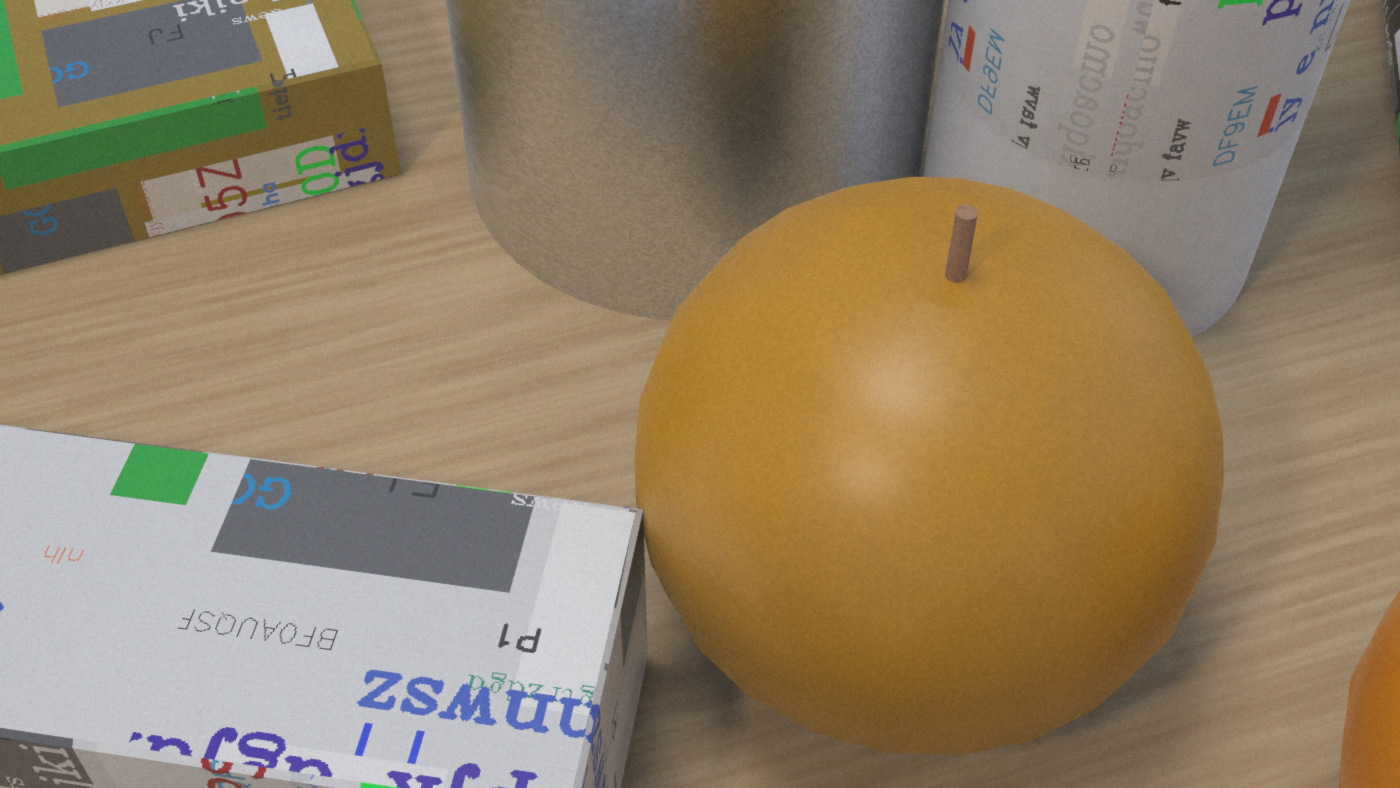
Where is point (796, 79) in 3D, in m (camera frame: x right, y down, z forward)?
(0.015, -0.048, 0.248)

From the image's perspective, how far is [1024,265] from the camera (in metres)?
0.194

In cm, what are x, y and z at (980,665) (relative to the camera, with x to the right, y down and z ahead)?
(3.2, 3.1, 18.8)

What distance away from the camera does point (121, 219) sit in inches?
11.44

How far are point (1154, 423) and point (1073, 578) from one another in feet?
0.069

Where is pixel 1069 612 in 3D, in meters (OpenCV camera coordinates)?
(0.042, 0.025, 0.186)

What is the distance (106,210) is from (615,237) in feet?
0.303

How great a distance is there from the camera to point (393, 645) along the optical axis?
197 millimetres

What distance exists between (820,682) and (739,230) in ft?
0.317

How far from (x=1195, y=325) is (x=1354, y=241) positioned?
4.2 centimetres

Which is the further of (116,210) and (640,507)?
(116,210)

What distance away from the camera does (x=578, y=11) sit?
0.785 ft

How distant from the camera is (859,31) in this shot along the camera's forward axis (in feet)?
0.811

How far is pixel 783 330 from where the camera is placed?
7.57 inches

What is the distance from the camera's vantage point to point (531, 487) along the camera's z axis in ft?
0.854

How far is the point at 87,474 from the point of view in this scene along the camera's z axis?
214mm

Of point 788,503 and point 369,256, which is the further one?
point 369,256

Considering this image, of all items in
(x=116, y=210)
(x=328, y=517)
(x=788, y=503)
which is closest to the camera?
(x=788, y=503)

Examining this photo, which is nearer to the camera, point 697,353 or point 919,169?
point 697,353

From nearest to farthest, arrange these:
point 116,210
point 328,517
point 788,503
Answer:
point 788,503 < point 328,517 < point 116,210

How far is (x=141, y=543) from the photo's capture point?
20.7 centimetres

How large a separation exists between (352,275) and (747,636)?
12.7 centimetres

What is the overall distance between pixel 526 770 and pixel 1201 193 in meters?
0.139
